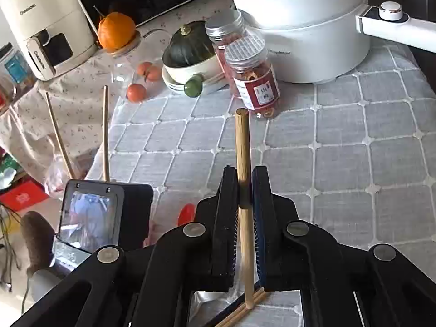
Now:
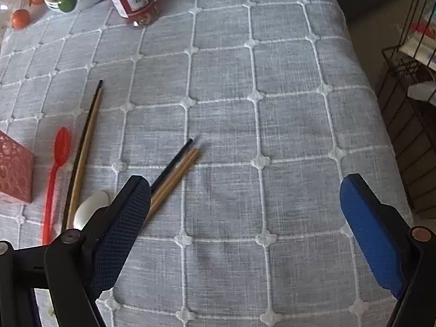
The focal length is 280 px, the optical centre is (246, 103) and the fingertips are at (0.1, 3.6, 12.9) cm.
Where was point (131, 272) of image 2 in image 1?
out of view
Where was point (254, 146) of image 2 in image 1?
[371, 231]
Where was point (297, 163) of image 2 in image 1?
[406, 245]
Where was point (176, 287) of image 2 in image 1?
out of view
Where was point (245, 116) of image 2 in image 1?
[364, 205]
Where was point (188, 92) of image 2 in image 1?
[314, 183]
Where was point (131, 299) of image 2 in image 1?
out of view
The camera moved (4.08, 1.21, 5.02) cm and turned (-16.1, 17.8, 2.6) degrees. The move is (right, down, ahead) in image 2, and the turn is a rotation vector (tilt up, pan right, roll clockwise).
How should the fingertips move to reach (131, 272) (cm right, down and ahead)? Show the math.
In image 1: out of view, so can't triangulate
Estimated depth ≈ 20.3 cm
Right of the camera ≈ -10.3 cm
Down from the camera ≈ 15.2 cm
From the fingertips = (right, down, depth) - fingertips = (-10.3, 15.2, 20.3) - (0.1, 3.6, 12.9) = (-10.4, 11.6, 7.4) cm
Between the fingers? no
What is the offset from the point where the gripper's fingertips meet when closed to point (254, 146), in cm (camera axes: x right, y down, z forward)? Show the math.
In image 1: (371, 231)
Lens distortion: too large to triangulate
Estimated depth ≈ 25.8 cm
Right of the camera = (x - centre x) · depth / focal length = (254 - 246) · 25.8 / 280 = 0.7 cm
Down from the camera = (y - centre y) · depth / focal length = (146 - 103) · 25.8 / 280 = 4.0 cm
From the fingertips = (right, down, depth) - fingertips = (0.7, 4.0, 25.8) - (0.1, 3.6, 12.9) = (0.6, 0.4, 12.9) cm
Between the fingers? no
